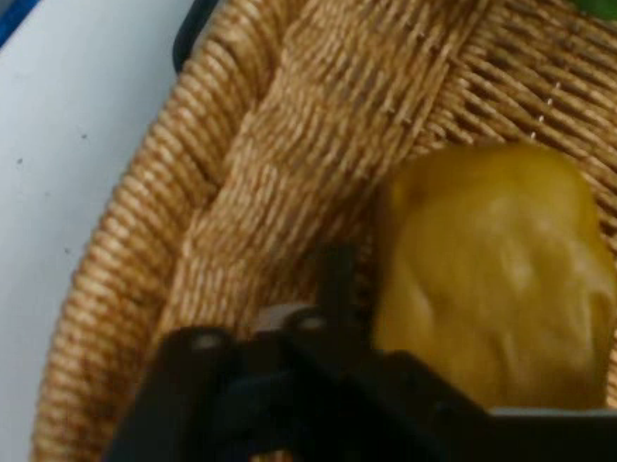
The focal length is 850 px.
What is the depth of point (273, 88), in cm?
19.2
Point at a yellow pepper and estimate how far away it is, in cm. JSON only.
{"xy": [499, 278], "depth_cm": 17.6}
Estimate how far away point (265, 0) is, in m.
0.17
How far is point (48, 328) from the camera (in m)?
0.24
